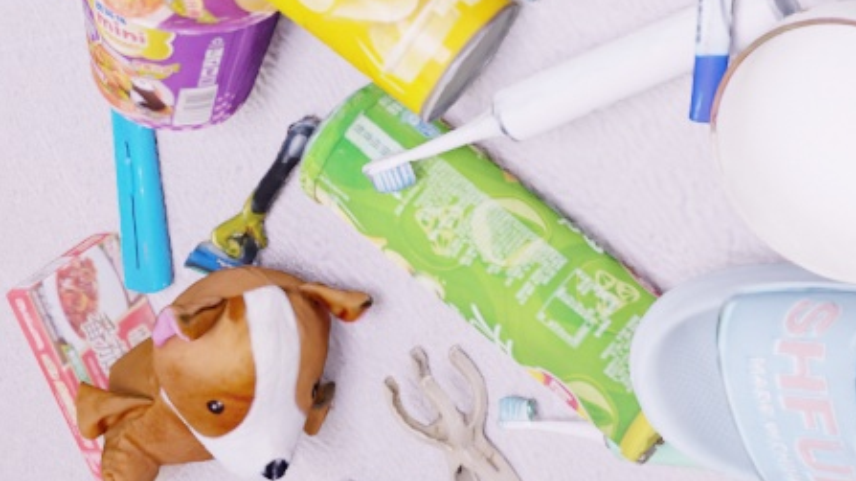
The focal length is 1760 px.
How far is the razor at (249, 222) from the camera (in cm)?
96.1
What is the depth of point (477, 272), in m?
0.80
